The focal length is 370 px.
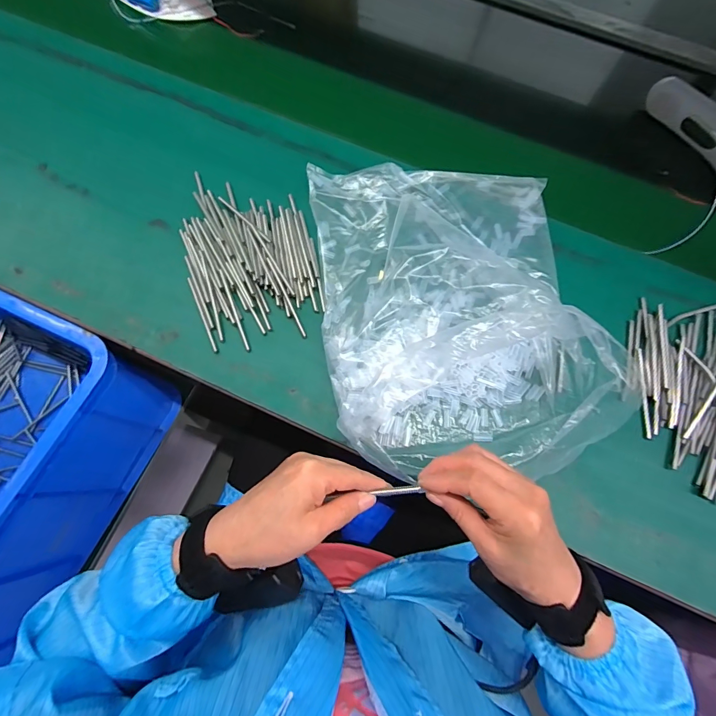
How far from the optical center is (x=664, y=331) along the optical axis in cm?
45.7

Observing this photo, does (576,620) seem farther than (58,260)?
No

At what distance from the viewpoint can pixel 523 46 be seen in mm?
1485

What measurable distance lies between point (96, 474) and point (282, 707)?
481 millimetres

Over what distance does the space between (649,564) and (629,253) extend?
1.270ft

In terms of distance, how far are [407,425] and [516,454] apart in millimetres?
118

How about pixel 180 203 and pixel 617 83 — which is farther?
pixel 617 83

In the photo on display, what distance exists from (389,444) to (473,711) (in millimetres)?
223

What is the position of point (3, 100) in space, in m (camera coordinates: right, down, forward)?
(-0.511, -0.371, 0.543)

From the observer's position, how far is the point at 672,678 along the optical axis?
27.1cm

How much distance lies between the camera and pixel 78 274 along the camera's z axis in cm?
47.2

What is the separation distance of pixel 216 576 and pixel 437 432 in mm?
259

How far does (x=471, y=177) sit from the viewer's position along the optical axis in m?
0.514

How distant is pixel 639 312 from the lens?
471 mm

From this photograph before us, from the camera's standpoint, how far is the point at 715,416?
425mm

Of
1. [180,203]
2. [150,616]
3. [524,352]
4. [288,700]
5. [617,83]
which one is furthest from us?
[617,83]

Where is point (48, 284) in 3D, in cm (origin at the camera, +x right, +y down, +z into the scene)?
(-38.3, -9.1, 46.5)

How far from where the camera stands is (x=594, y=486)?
0.407 meters

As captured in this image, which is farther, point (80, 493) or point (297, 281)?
point (80, 493)

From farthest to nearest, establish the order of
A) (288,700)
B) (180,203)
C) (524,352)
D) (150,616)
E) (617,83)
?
1. (617,83)
2. (180,203)
3. (524,352)
4. (150,616)
5. (288,700)

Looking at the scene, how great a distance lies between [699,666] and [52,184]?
1.199 meters

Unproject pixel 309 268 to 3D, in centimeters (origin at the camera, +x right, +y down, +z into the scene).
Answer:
(-6.1, -11.3, 47.2)

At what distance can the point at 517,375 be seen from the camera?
17.15 inches
